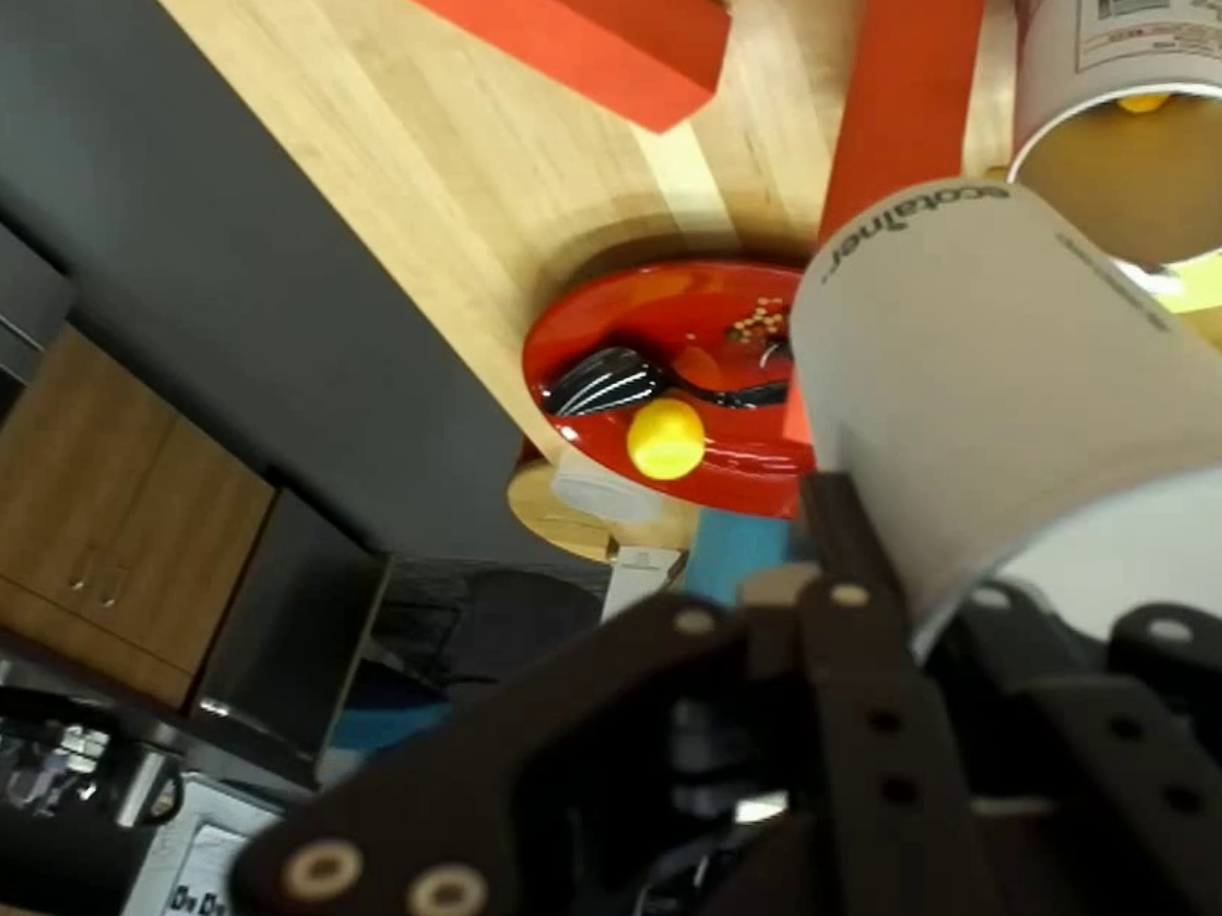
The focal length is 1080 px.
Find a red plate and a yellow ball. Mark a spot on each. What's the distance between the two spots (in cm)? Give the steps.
Red plate: at (606, 305), depth ≈ 53.2 cm
Yellow ball: at (666, 440), depth ≈ 60.8 cm
Gap in the image plane ≈ 7.4 cm
Depth gap = 60.8 - 53.2 = 7.6 cm
Straight-line distance = √(gap in the image plane² + depth gap²) = √(7.4² + 7.6²) = 10.6 cm
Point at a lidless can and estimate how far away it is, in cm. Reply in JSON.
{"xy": [1146, 19], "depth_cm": 29.1}
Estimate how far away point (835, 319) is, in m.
0.176
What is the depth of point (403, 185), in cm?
52.0
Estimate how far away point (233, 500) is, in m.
3.204
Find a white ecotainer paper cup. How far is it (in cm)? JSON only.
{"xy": [1033, 385], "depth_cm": 13.8}
